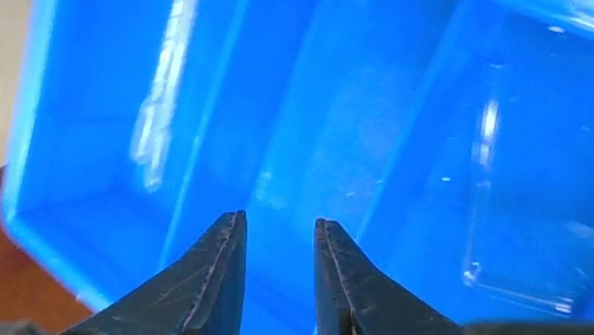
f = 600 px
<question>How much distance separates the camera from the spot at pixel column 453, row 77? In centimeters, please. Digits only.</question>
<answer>22.2</answer>
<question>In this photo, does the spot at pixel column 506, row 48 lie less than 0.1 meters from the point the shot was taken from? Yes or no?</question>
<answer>no</answer>
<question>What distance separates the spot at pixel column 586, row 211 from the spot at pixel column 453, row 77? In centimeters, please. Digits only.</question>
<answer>7.6</answer>
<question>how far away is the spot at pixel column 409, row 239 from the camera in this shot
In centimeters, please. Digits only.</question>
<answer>27.5</answer>
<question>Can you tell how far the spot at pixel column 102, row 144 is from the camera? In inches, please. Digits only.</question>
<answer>12.8</answer>
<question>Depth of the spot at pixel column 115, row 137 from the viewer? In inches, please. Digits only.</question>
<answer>13.0</answer>
